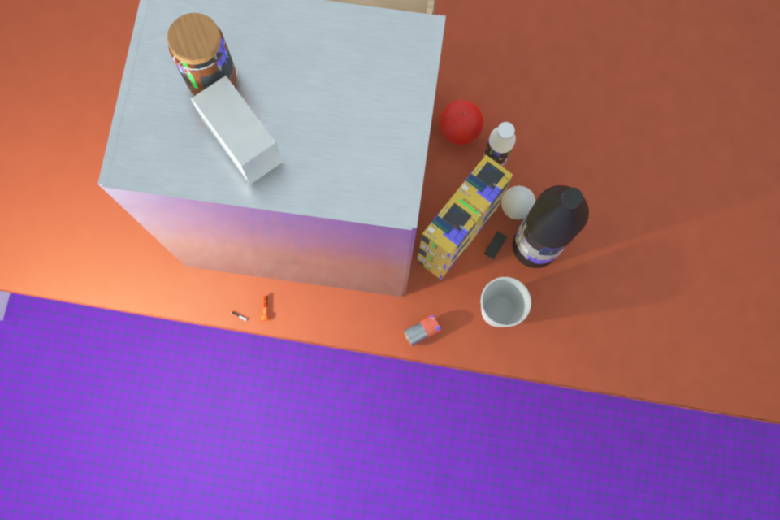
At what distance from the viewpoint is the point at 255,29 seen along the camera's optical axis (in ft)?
3.707

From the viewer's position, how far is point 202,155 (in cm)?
108.8

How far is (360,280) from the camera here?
1.443 m

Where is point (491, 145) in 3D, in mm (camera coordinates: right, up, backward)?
(186, 210, -1511)

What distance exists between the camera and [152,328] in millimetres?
2153

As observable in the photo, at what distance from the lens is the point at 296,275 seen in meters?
1.481

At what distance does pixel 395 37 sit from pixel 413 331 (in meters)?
0.565

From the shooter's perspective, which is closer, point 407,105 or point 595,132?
point 407,105

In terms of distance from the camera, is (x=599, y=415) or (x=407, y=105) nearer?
(x=407, y=105)

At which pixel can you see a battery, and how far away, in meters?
(422,331), 1.491 meters

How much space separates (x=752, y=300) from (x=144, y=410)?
1453 millimetres

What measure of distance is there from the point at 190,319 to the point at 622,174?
2.843 feet

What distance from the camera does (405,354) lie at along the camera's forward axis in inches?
59.62

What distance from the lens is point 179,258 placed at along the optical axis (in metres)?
1.478

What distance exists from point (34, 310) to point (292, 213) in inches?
53.73

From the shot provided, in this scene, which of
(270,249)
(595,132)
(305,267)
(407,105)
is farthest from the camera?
(595,132)

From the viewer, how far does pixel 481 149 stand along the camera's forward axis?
160.6cm

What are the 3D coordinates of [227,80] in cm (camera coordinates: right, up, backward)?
(-20.4, 22.4, -103.5)

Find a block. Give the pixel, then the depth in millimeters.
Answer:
[495, 244], 1549 millimeters
